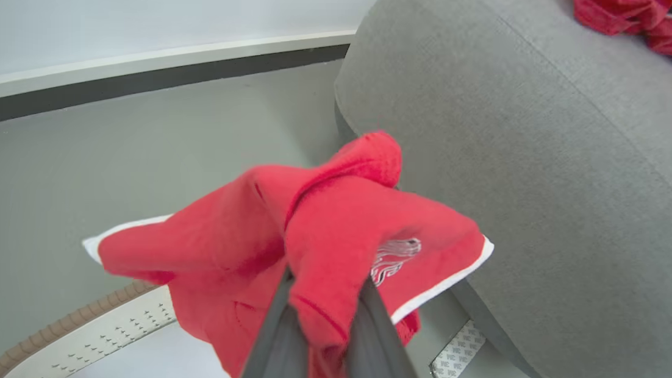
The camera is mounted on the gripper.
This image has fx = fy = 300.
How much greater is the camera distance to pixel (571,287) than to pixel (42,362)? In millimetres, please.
109 mm
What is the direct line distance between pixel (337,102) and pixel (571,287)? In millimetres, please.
391 mm
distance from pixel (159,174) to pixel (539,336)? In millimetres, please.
560 mm
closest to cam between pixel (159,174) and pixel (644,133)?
pixel (644,133)
